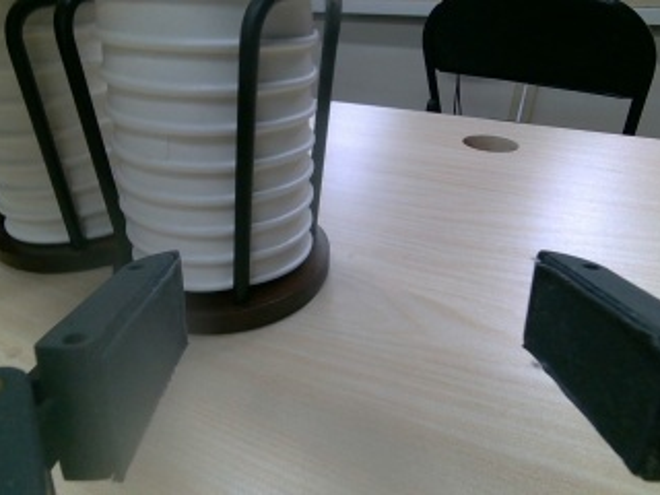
Q1. Camera distance of pixel (219, 192) in metres? No need to be exact. Number only.
A1. 0.17

Q2. Camera distance of pixel (510, 73) in metres? No need to be exact. Number only.
A2. 0.91

Q3. Camera distance of pixel (196, 143) in metres? No need to be exact. Number only.
A3. 0.16

Q4. Camera distance of pixel (71, 421) in metres? No need to be exact. Number only.
A4. 0.06

Q5. Camera distance of pixel (353, 386) in metres? No need to be exact. Number only.
A5. 0.17

Q6. Camera distance of pixel (91, 306) in metres? No need to be exact. Number only.
A6. 0.07

Q7. Give me the depth of pixel (81, 471). [metres] No need to be exact. Number only.
A7. 0.07

Q8. What is the distance between pixel (196, 143) and pixel (219, 192), measured point to point in metres? No need to be exact. Number only.
A8. 0.02

